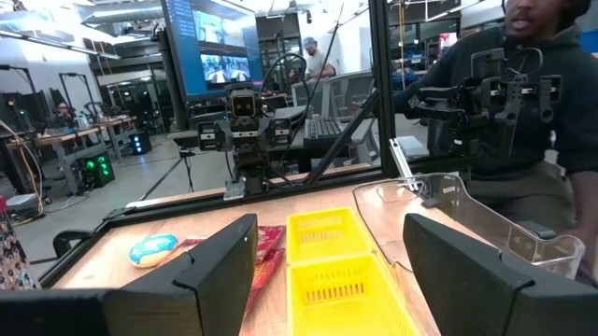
Question: Give the depth of the surface at column 521, row 231 relative to the camera.
Answer: The depth is 46.0 cm.

Question: What's the length of the vector from the monitor at column 222, row 56 to the surface at column 40, row 36?
Answer: Best guess: 500.8 cm.

Question: Camera distance of the monitor at column 222, row 56?
Answer: It's about 132.8 cm away.

Question: Is the surface at column 411, row 220 located more distant from the camera compared to the surface at column 35, row 116? Yes or no?
Answer: no

Question: is the surface at column 163, row 222 nearer to camera compared to the surface at column 40, row 36
Yes or no?
Answer: yes

Question: From where the camera sits, does the surface at column 377, row 248 lie nearer than the surface at column 533, row 281? Yes or no?
Answer: no

Question: Can you estimate how far the surface at column 411, row 220 is from the surface at column 533, row 281?
Answer: It comes to 4.2 cm.

